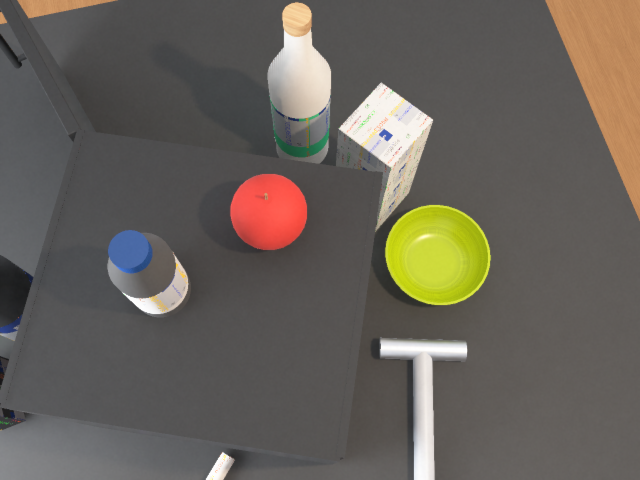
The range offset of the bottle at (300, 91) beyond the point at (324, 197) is 141 mm.
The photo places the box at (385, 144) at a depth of 758 mm.
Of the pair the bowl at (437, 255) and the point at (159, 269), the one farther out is the bowl at (437, 255).
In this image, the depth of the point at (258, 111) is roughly 1012 mm.
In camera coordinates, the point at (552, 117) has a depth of 1012 mm.
